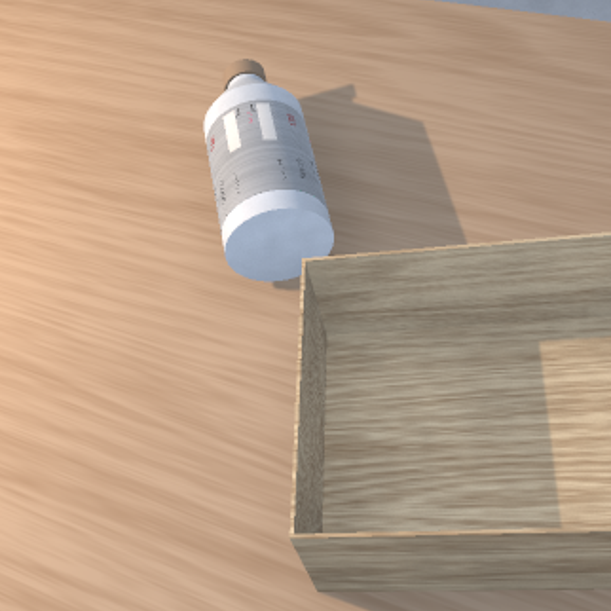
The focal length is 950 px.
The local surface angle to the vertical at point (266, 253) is 0 deg.
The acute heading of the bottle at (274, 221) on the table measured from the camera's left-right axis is 80 deg.
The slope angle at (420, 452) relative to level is 0 deg.
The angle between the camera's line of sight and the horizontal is 54 deg.
